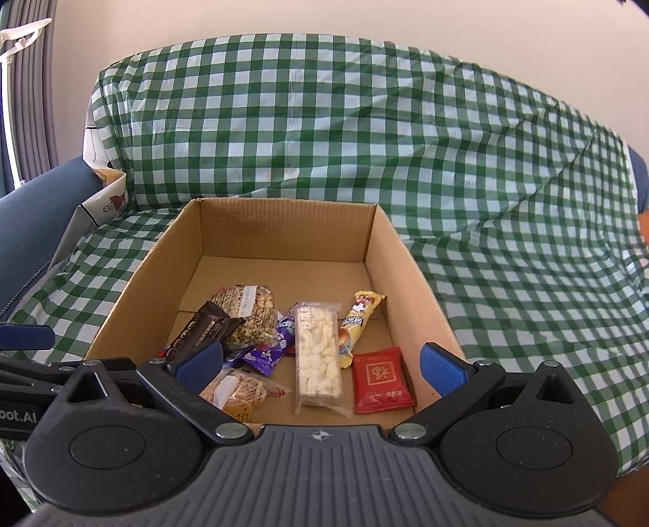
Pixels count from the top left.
point (556, 129)/the box at (410, 264) closer to camera: the box at (410, 264)
point (283, 157)/point (245, 367) closer to camera: point (245, 367)
point (383, 385)/point (74, 318) closer to camera: point (383, 385)
point (347, 118) depth from viewpoint: 59.8 cm
